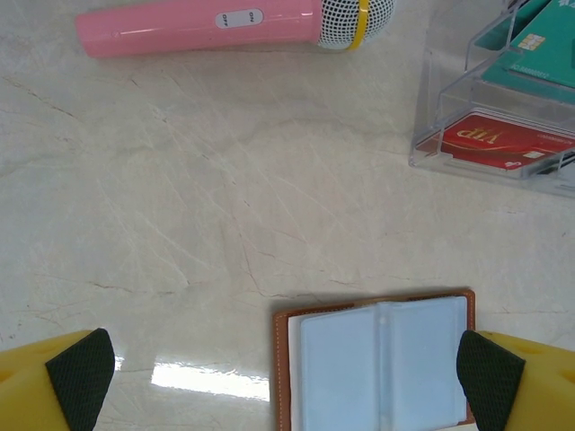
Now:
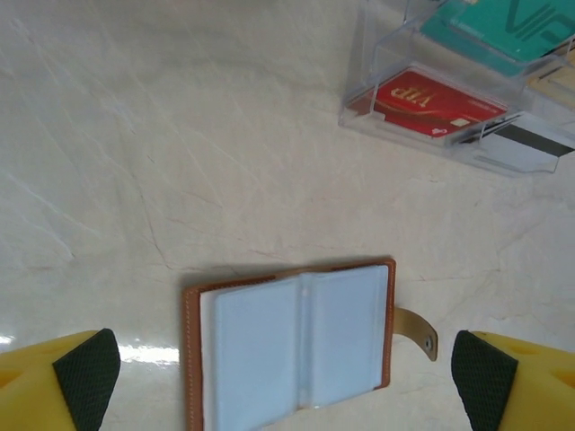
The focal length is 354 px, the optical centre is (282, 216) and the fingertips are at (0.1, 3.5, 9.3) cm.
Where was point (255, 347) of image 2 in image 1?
[337, 370]
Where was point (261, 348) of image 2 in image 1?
[342, 371]
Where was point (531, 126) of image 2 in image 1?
out of view
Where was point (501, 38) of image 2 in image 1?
[568, 74]
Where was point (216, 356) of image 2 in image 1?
[302, 375]
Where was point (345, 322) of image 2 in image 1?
[424, 352]
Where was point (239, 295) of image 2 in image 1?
[321, 320]
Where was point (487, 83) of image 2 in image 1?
[559, 117]
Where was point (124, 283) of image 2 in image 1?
[226, 307]
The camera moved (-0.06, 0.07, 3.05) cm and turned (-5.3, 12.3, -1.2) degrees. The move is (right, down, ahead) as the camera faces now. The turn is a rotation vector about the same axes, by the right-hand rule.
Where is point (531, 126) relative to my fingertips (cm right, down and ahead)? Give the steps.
Same point in image 1: out of view, so can't triangulate
Depth by eye: about 23.5 cm
Right of the camera: about 16.8 cm
Down from the camera: about -6.1 cm
Offset = (right, down, depth) - fingertips = (16.8, -6.1, 23.5) - (0.1, 3.5, 9.3) = (16.7, -9.6, 14.2) cm
Would closing now pinch that exact spot? no
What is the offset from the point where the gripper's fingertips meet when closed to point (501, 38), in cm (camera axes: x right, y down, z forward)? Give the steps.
Same point in image 1: (568, 74)
Lens distortion: small
With the camera's turn undone = (568, 74) rotated by (5.3, -12.3, 1.2) degrees = (470, 61)
Disparity in x = 470 - 501 = -31 px
Pixels from centre = 470 - 282 = 188 px
Depth = (focal length * move right - pixels from centre * move ahead) / disparity = (354 * (-0.06) - 188 * 3.05) / (-31) = (-21.24 - 573.4) / (-31) = -594.64 / (-31) = 19.2 cm
Right of the camera: about 12.1 cm
Down from the camera: about -9.8 cm
Offset = (right, down, depth) - fingertips = (12.1, -9.8, 19.2) - (0.1, 3.5, 9.3) = (12.0, -13.3, 9.9) cm
Would closing now pinch that exact spot? no
